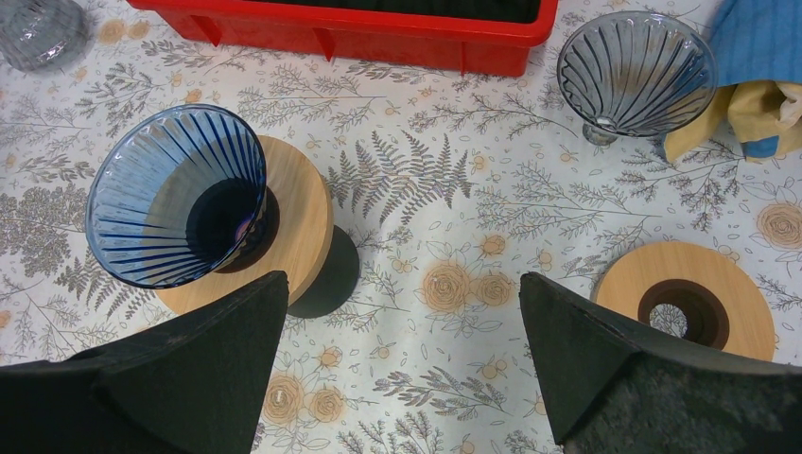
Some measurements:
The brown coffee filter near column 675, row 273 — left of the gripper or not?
no
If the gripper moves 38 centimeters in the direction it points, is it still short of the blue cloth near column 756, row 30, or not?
no
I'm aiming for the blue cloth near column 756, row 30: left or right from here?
right
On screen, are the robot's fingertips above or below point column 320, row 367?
above
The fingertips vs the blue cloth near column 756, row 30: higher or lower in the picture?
lower
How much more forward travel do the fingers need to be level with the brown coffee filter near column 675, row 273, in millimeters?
91 millimeters
